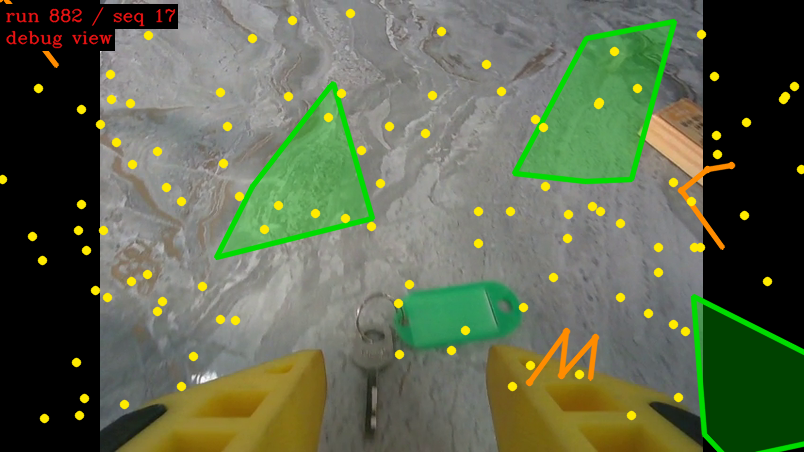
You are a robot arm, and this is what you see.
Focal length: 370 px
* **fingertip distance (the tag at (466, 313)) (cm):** 4.9
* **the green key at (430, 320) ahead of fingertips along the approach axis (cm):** 3.7
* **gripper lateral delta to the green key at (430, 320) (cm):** right 0.9
